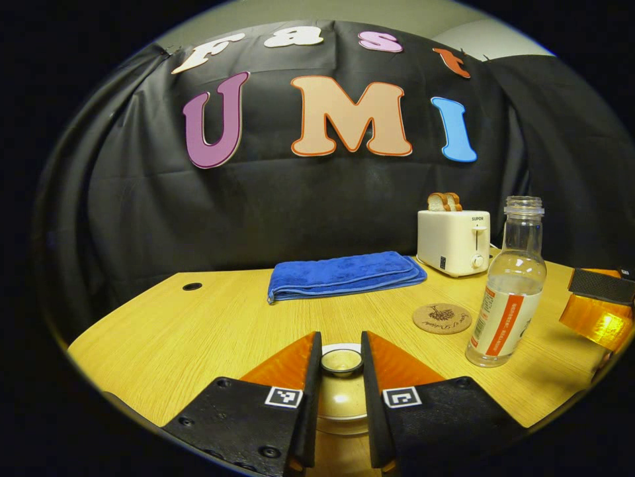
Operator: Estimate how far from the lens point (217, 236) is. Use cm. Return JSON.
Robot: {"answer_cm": 57.6}
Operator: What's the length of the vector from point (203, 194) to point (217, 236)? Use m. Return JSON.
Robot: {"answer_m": 0.146}
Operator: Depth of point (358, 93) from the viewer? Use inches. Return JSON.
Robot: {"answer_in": 19.2}
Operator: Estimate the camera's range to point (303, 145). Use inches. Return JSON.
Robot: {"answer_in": 20.4}
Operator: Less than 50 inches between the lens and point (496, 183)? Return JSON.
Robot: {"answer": true}
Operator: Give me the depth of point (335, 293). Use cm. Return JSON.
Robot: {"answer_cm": 38.8}
